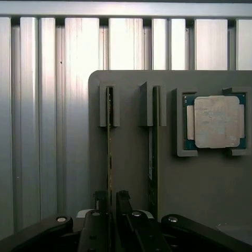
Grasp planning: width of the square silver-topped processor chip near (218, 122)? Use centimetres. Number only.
4.9
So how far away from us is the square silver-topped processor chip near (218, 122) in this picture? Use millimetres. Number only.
170
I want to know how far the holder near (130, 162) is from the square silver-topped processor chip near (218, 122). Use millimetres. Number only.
80
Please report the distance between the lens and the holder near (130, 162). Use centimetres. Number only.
18.2
